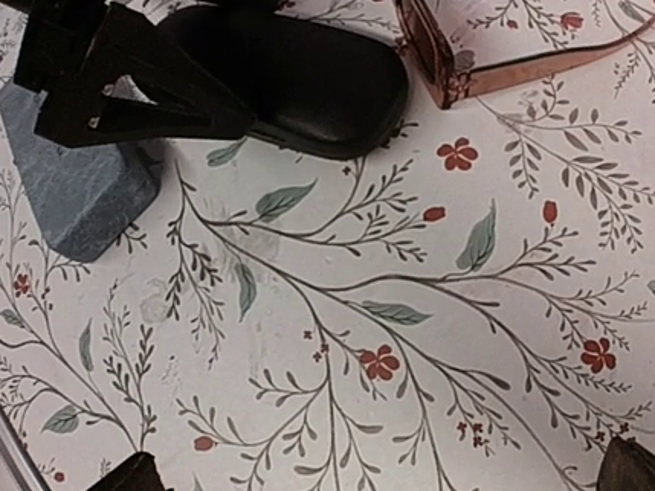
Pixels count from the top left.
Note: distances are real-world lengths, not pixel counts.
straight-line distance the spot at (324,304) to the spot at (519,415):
94 mm
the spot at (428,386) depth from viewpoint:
200 mm
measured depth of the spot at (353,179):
235 mm
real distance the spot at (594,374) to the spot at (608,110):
116 mm
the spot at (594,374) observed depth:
179 mm
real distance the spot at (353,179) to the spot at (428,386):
98 mm
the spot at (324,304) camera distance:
224 mm
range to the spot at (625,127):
198 mm
